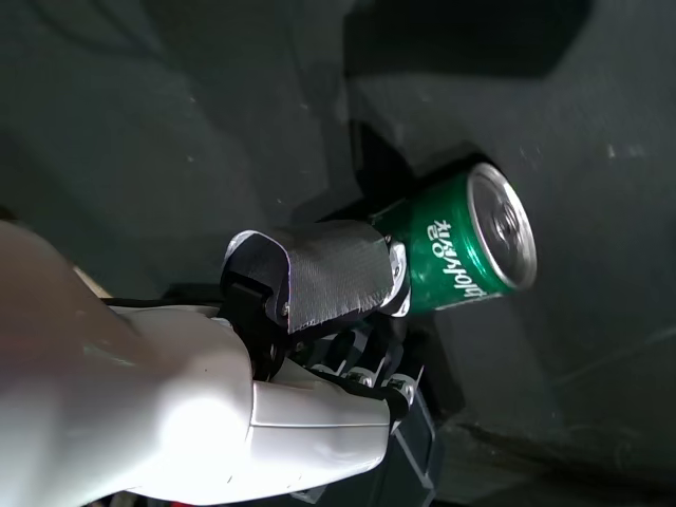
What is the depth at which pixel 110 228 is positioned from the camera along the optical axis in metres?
0.306

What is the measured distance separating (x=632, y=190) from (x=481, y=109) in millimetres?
68

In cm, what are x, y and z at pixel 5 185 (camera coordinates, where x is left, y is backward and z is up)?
(25.3, -31.0, 5.3)

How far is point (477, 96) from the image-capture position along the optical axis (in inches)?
6.03

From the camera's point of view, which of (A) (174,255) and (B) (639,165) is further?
(A) (174,255)

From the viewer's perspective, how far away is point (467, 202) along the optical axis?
0.490ft

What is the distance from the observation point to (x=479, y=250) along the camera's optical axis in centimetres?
14.9

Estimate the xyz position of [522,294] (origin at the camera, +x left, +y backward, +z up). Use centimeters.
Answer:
(-9.6, -21.9, -2.0)

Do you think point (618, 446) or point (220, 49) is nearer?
point (220, 49)

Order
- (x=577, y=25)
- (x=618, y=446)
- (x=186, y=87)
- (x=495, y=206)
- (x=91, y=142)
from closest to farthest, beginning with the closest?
(x=577, y=25) → (x=495, y=206) → (x=186, y=87) → (x=91, y=142) → (x=618, y=446)

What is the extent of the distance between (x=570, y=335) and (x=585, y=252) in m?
0.065

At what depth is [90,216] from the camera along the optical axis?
0.303 m

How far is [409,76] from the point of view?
15.6cm

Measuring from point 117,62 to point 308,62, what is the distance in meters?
0.101

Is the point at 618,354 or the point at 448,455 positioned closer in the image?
the point at 618,354

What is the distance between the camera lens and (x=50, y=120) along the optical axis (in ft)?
0.796

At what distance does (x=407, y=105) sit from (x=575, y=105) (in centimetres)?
6.0

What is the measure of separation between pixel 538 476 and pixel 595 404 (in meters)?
0.154

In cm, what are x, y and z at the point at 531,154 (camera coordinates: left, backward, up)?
(-7.5, -16.3, 4.0)

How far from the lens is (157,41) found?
0.181m

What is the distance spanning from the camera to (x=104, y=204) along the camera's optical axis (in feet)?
0.938

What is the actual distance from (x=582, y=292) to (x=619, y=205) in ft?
0.180

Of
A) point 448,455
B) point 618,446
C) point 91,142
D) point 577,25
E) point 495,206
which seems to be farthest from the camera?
point 448,455
